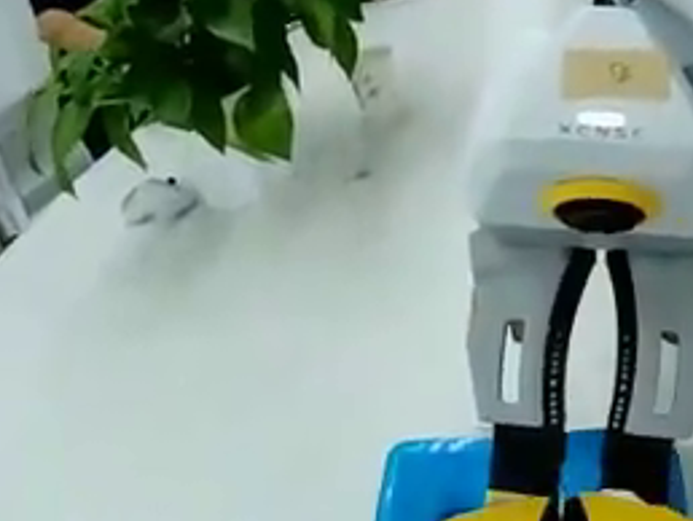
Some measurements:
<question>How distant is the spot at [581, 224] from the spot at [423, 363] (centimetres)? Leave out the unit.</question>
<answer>22.9</answer>
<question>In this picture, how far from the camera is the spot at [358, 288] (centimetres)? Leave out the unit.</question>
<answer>43.9</answer>
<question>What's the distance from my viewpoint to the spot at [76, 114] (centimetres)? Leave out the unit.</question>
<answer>48.3</answer>
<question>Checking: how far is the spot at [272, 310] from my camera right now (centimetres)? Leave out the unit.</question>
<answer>45.6</answer>
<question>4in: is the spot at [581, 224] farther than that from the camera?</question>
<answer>Yes.</answer>
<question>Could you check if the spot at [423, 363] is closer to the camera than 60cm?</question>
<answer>Yes.</answer>
